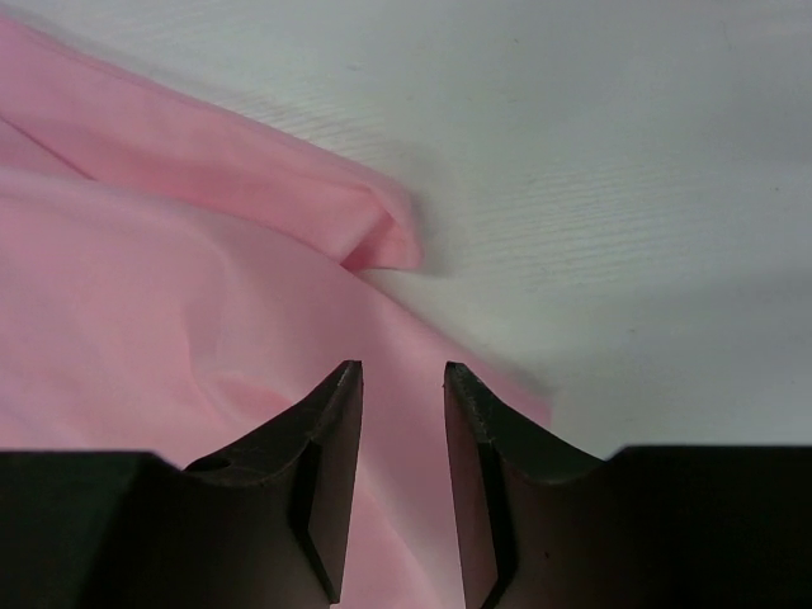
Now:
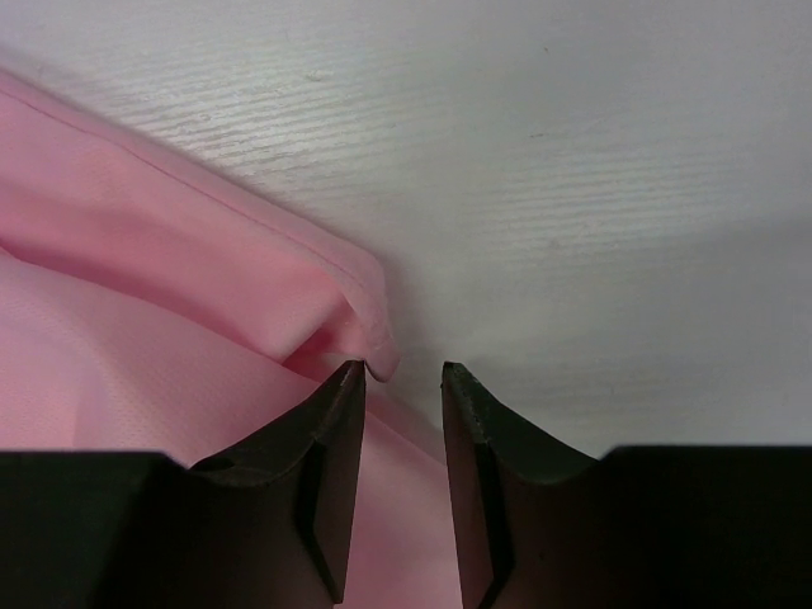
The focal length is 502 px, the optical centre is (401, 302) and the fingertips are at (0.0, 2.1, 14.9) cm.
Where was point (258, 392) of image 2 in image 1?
[324, 284]
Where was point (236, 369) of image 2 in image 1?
[311, 265]
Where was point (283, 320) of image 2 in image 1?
[338, 232]
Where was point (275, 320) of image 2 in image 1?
[333, 232]
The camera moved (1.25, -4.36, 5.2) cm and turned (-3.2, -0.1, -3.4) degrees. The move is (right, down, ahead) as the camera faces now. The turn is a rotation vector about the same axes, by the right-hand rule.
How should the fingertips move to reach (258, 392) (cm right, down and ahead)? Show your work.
Same point in image 1: (324, 284)
Lens distortion: small
Without the rotation = (324, 284) rotated by (3.2, 0.1, 3.4) degrees = (327, 251)
Disparity in y = 251 − 392 = -141 px
Pixels from centre = 251 − 302 = -51 px
Depth = (focal length × move down − pixels from centre × move ahead) ÷ disparity = (502 × (-4.36) − (-51) × 5.2) ÷ (-141) = (-2188.72 − (-265.2)) ÷ (-141) = -1923.52 ÷ (-141) = 13.6 cm
Right of the camera = (x − centre x) × depth ÷ focal length = (258 − 401) × 13.6 ÷ 502 = -3.9 cm
Down from the camera = (y − centre y) × depth ÷ focal length = (392 − 302) × 13.6 ÷ 502 = 2.4 cm
From the fingertips = (right, down, depth) − fingertips = (-3.9, 2.4, 13.6) − (0.0, 2.1, 14.9) = (-3.9, 0.3, -1.3) cm
Is that point where the fingertips would close? maybe
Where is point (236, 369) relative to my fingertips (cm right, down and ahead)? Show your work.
Same point in image 1: (311, 265)
Lens distortion: small
Without the rotation = (311, 265) rotated by (3.2, 0.1, 3.4) degrees = (315, 231)
Disparity in y = 231 − 369 = -138 px
Pixels from centre = 231 − 302 = -71 px
Depth = (focal length × move down − pixels from centre × move ahead) ÷ disparity = (502 × (-4.36) − (-71) × 5.2) ÷ (-138) = (-2188.72 − (-369.2)) ÷ (-138) = -1819.52 ÷ (-138) = 13.2 cm
Right of the camera = (x − centre x) × depth ÷ focal length = (236 − 401) × 13.2 ÷ 502 = -4.3 cm
Down from the camera = (y − centre y) × depth ÷ focal length = (369 − 302) × 13.2 ÷ 502 = 1.8 cm
From the fingertips = (right, down, depth) − fingertips = (-4.3, 1.8, 13.2) − (0.0, 2.1, 14.9) = (-4.3, -0.3, -1.7) cm
Is that point where the fingertips would close? maybe
